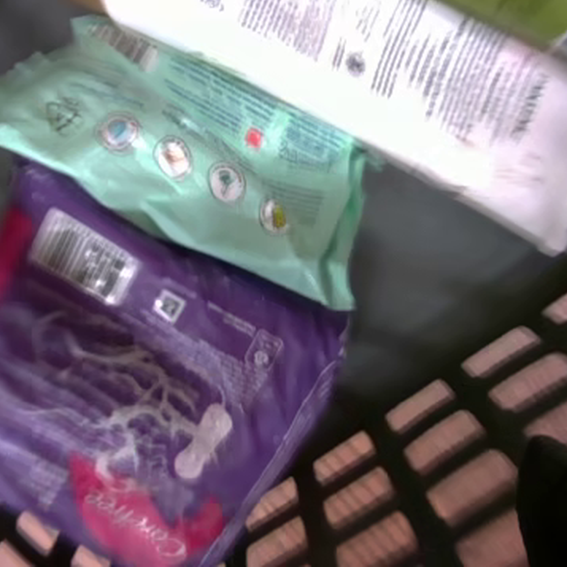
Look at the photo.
What would it take, sideways and vertically, for the arm to point at the mint-green pack at pixel (208, 161)?
A. left by 0.008 meters; down by 0.035 meters B. left by 0.008 meters; up by 0.035 meters
B.
What's the left-right and up-down distance between where the gripper is pointing and the white barcode label at pixel (70, 250)?
A. right by 0.053 meters; up by 0.008 meters B. left by 0.053 meters; up by 0.008 meters
B.
Tell the distance of the fingers tips to the purple pack at pixel (131, 369).
A. 0.086 meters B. 0.047 meters
A.
remaining end effector advance to the white barcode label at pixel (70, 250)?
A. 0.085 meters B. 0.150 meters C. 0.265 meters
A.
Tell me the distance from the viewpoint to the mint-green pack at pixel (208, 161).
A. 0.313 meters B. 0.163 meters
B.
